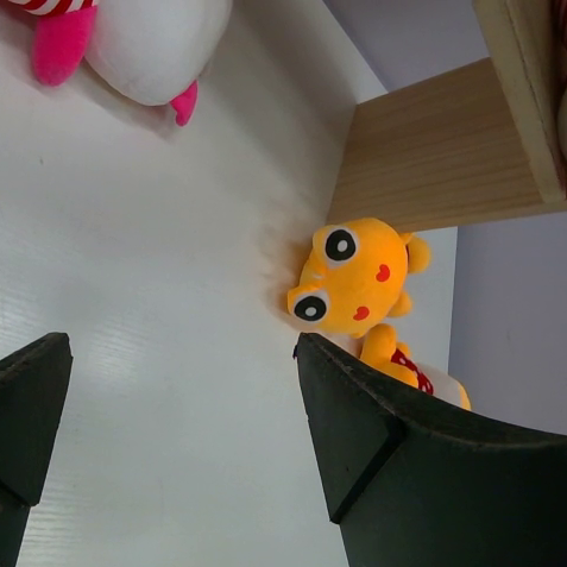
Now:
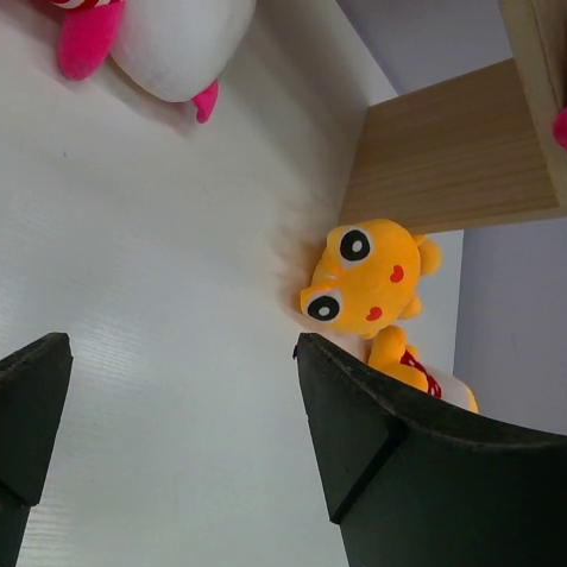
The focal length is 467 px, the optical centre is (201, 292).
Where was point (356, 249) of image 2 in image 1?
[341, 248]
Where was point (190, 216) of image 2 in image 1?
[172, 219]
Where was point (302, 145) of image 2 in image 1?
[288, 145]
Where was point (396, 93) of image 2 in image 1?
[385, 90]
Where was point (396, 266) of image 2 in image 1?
[382, 265]
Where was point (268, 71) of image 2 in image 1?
[251, 72]
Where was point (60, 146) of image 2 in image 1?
[36, 152]
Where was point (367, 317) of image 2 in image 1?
[355, 317]
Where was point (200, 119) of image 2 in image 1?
[179, 122]
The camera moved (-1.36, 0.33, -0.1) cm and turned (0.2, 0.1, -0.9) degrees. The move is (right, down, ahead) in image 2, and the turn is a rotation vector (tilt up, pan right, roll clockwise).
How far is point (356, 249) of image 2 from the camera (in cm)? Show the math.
In image 1: (341, 248)
Lens distortion: small
Without the rotation = (341, 248) rotated by (-0.2, -0.1, 0.9) degrees = (341, 252)
Parallax in x = 341 - 356 = -15 px
Pixels from centre = 341 - 201 = 140 px
Depth = (focal length × move right - pixels from centre × move ahead) / parallax = (467 × (-1.36) - 140 × (-0.1)) / (-15) = (-635.12 - (-14)) / (-15) = -621.12 / (-15) = 41.4 cm
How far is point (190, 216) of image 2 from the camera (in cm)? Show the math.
In image 1: (172, 219)
Lens distortion: small
Without the rotation = (172, 219) rotated by (-0.2, -0.1, 0.9) degrees = (172, 220)
Parallax in x = 172 - 190 = -18 px
Pixels from centre = 172 - 201 = -29 px
Depth = (focal length × move right - pixels from centre × move ahead) / parallax = (467 × (-1.36) - (-29) × (-0.1)) / (-18) = (-635.12 - 2.9) / (-18) = -638.02 / (-18) = 35.4 cm
